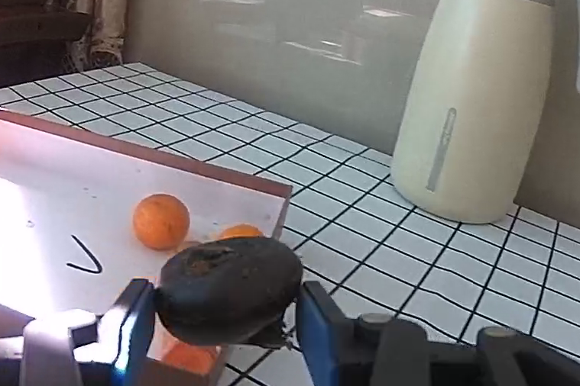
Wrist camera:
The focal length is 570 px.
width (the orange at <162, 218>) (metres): 0.04
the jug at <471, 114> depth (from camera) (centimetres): 46
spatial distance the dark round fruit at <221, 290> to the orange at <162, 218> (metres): 0.25
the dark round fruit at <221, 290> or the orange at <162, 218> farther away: orange
